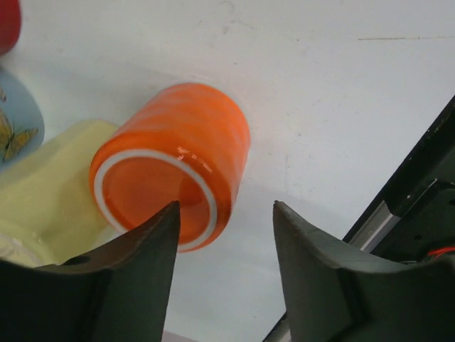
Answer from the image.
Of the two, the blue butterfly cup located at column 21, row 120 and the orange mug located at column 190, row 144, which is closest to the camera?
orange mug
